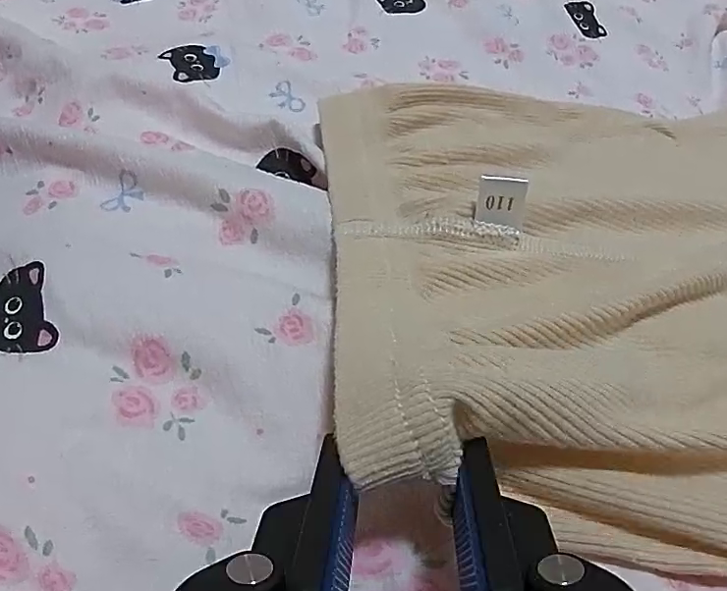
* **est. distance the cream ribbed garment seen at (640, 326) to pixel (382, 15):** 24.1 cm.
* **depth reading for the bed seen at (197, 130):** 22.1 cm.
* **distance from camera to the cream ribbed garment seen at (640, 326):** 16.9 cm.
